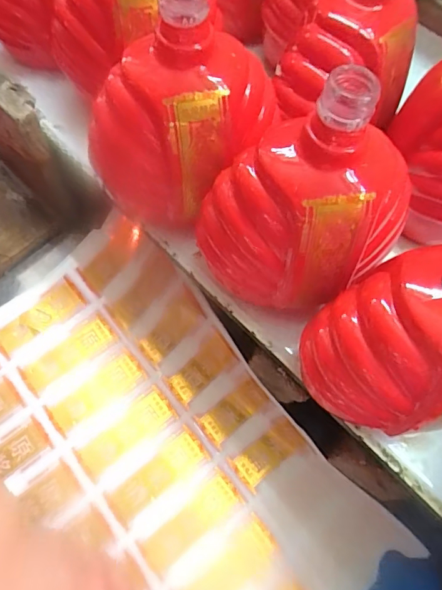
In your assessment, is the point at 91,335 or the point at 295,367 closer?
the point at 295,367

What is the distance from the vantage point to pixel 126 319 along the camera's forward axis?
0.441m

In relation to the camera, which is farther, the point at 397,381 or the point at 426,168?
the point at 426,168

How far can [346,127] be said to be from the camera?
0.209 metres

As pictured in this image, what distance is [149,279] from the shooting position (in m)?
0.429

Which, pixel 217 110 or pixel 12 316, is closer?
pixel 217 110

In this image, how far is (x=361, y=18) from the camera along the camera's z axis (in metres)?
0.292

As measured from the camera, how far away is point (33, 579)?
279 millimetres

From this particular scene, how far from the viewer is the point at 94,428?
0.410m

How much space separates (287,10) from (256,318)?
24.9cm

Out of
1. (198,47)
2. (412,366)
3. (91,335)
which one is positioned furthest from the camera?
(91,335)

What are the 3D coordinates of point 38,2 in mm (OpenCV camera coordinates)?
(-141, -225, 350)

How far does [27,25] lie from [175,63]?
197 millimetres

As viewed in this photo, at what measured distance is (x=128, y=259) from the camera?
0.441 m

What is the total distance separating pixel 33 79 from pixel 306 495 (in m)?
0.449

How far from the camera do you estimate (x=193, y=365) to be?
16.65 inches

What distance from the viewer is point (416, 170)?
0.312 metres

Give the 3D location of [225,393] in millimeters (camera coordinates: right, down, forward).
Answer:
(4, 88, 409)

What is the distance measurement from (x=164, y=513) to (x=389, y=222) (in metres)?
0.296

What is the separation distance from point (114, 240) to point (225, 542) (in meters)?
0.289

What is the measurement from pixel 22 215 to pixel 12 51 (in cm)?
15.5

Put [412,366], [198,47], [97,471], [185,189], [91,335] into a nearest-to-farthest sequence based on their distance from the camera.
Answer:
[412,366], [198,47], [185,189], [97,471], [91,335]

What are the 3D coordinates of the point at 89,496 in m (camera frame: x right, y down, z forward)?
(-0.110, 0.169, 0.380)
